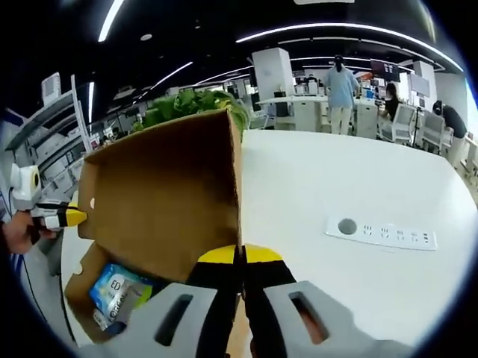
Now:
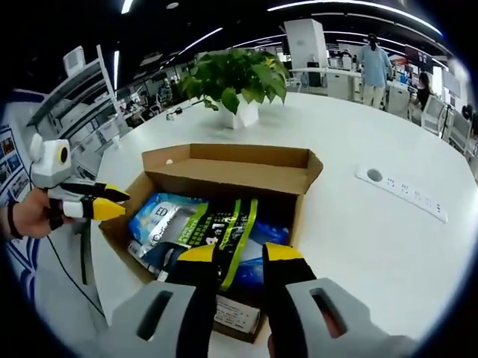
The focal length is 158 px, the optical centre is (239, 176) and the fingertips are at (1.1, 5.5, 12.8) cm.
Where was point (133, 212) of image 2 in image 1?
[91, 283]
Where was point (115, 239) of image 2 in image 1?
[79, 307]
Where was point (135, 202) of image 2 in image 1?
[92, 271]
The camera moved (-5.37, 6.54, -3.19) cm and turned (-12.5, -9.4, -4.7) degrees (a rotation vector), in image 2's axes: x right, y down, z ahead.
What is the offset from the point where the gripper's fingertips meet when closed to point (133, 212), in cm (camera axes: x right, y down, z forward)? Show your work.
Match in image 1: (91, 283)
Lens distortion: too large to triangulate
Depth by eye ≈ 25.3 cm
Right of the camera ≈ -20.9 cm
Down from the camera ≈ 7.2 cm
From the fingertips = (right, down, depth) - fingertips = (-20.9, 7.2, 25.3) - (1.1, 5.5, 12.8) = (-22.0, 1.7, 12.5) cm
If I closed now, would that point be between the fingertips? no
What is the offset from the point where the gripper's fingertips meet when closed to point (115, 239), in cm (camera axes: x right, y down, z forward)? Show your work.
Match in image 1: (79, 307)
Lens distortion: too large to triangulate
Depth by eye ≈ 19.9 cm
Right of the camera ≈ -22.2 cm
Down from the camera ≈ 11.2 cm
From the fingertips = (right, down, depth) - fingertips = (-22.2, 11.2, 19.9) - (1.1, 5.5, 12.8) = (-23.3, 5.7, 7.1) cm
If I closed now, would that point be between the fingertips? no
